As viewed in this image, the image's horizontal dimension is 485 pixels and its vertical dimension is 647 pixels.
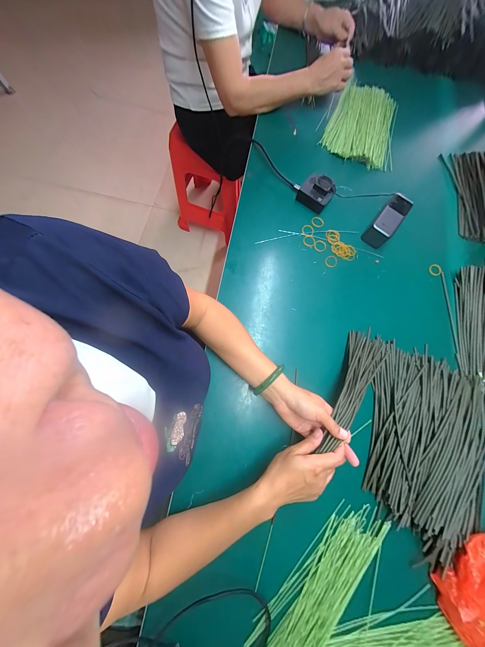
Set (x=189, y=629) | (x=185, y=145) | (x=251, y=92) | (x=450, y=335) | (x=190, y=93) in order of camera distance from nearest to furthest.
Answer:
(x=189, y=629), (x=450, y=335), (x=251, y=92), (x=190, y=93), (x=185, y=145)

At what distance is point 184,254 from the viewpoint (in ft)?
4.343

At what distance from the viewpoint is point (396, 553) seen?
388 millimetres

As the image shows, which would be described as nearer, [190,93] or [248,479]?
[248,479]

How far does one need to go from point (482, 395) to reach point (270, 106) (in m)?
0.877

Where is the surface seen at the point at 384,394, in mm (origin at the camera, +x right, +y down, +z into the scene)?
(298, 147, 437)

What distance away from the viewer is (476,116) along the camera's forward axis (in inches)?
27.61

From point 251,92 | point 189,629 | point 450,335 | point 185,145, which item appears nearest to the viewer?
point 189,629

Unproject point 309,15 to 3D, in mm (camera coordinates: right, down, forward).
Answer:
(201, -931, 632)

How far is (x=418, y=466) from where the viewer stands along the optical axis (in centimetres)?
39.4

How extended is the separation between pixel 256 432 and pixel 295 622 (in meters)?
0.298

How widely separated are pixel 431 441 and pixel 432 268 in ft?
1.318

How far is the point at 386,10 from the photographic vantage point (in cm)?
62.2

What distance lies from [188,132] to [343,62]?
50.0cm

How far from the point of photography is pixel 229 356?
1.307ft

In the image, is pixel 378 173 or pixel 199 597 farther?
pixel 378 173

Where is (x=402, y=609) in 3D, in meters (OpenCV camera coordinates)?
(0.284, 0.506, 0.370)

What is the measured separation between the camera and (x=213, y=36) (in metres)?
0.457

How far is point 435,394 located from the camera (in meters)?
0.426

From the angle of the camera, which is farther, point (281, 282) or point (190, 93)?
point (190, 93)

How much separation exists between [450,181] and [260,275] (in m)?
0.608

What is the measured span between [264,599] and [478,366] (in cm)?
61.2

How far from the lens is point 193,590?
370mm
